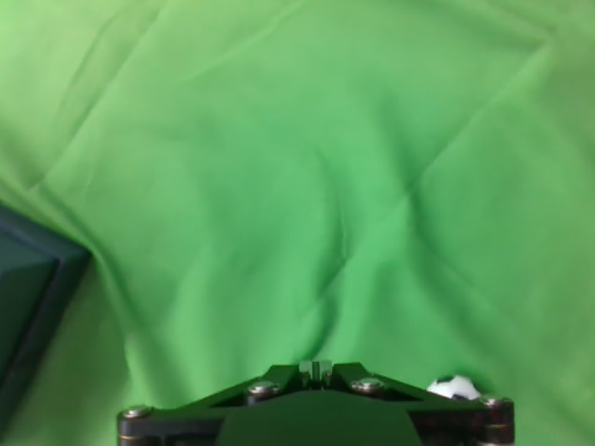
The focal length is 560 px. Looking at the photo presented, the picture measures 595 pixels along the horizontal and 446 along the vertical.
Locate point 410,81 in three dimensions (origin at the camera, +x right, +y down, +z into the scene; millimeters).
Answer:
(64, -80, 312)

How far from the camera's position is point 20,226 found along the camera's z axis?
338 mm

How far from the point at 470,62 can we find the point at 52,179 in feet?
0.842

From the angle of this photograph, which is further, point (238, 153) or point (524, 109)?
point (238, 153)

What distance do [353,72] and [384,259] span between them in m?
0.109

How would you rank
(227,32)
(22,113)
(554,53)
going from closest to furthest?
(554,53), (227,32), (22,113)

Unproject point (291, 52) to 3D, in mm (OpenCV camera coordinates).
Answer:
(-3, -98, 322)

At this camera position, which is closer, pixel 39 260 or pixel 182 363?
pixel 39 260

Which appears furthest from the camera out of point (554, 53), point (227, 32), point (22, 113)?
point (22, 113)

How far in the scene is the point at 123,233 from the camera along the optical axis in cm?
34.7

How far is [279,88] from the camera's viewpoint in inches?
12.79

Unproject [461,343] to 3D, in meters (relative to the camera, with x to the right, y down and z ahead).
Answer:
(0.094, 0.069, 0.318)

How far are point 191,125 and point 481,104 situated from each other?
168 mm

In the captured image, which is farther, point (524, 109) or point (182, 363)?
point (182, 363)

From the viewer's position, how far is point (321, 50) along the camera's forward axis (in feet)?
1.047

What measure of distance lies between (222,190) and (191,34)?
93 mm

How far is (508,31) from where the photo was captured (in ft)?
0.987

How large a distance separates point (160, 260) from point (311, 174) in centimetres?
10.6

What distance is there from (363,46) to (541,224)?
0.141m

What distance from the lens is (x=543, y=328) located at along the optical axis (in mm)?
311

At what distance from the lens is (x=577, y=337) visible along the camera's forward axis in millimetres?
308

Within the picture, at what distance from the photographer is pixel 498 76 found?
0.304 meters

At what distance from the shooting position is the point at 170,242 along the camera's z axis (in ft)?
1.126
